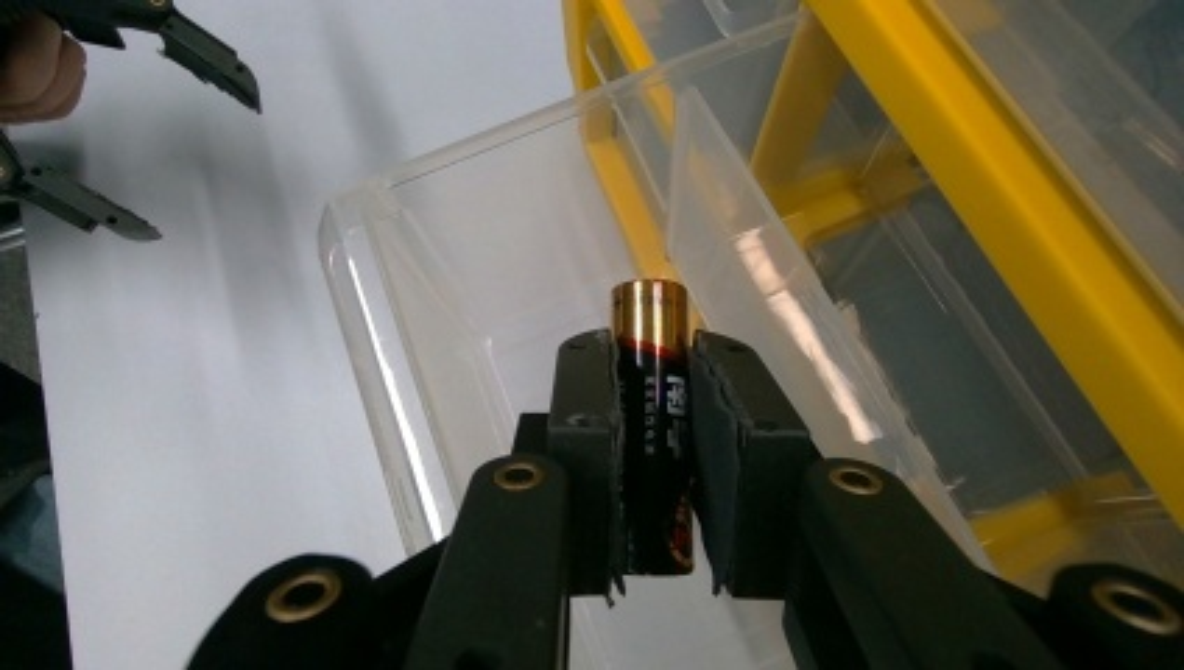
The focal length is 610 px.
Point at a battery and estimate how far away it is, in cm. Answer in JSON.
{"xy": [652, 328], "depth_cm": 10.4}
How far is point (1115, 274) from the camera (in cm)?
8.3
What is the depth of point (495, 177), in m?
0.12
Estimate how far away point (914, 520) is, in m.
0.06
